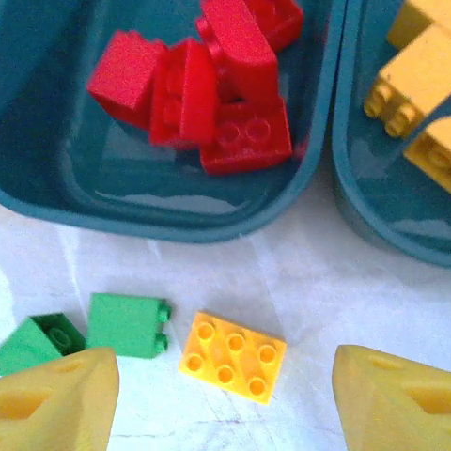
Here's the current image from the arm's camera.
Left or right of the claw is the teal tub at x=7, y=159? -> Left.
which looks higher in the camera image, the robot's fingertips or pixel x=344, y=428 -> The robot's fingertips.
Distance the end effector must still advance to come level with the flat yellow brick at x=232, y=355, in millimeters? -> Approximately 68mm.
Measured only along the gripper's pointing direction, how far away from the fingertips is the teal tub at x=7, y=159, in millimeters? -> Approximately 110mm.
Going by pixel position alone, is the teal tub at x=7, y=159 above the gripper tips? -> Yes.
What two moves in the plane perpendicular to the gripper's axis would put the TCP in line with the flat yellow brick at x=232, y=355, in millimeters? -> 5mm to the right and 65mm down.
